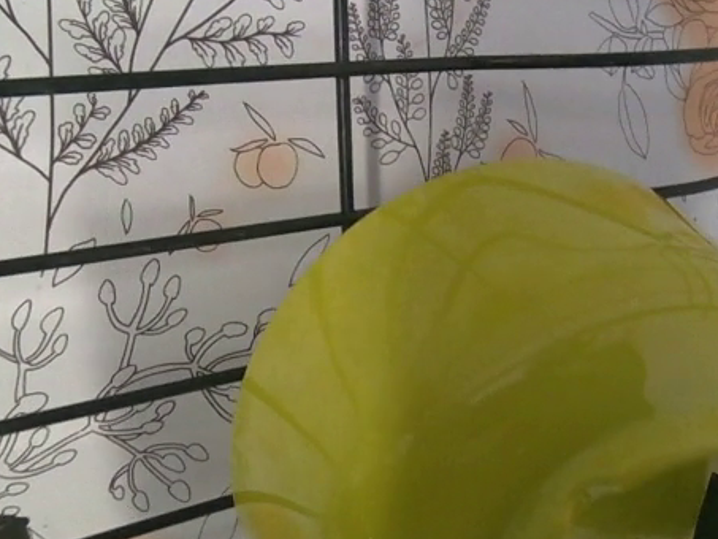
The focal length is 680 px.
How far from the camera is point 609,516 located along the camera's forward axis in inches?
3.39

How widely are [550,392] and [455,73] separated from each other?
0.294 ft

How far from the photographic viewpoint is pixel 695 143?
18.9cm

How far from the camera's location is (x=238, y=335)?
0.146 metres

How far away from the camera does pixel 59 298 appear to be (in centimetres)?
12.9

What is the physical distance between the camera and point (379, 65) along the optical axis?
14.6cm

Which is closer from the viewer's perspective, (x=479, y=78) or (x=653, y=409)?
(x=653, y=409)

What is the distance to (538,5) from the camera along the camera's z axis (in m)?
0.159

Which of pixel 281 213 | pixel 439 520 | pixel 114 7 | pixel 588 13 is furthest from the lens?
pixel 588 13

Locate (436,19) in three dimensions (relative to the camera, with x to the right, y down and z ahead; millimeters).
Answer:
(17, -53, 150)

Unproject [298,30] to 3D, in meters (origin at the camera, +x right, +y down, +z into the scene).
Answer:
(-0.012, -0.047, 0.138)

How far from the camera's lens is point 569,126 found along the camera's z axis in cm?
17.0

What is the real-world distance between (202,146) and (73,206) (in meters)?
0.027

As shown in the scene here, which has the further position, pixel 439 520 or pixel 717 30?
pixel 717 30

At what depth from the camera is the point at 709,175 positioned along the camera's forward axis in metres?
0.194

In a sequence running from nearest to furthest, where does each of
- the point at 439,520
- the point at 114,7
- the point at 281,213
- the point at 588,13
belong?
the point at 439,520 → the point at 114,7 → the point at 281,213 → the point at 588,13

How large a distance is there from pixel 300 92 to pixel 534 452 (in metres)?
0.088

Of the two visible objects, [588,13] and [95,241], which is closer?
[95,241]

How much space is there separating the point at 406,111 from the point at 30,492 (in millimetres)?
112

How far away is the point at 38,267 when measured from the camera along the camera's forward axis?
12.7cm

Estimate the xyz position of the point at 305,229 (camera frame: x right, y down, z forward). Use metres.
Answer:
(-0.012, -0.008, 0.147)

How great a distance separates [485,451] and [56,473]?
9.5 cm

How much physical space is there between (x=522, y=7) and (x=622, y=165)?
50mm
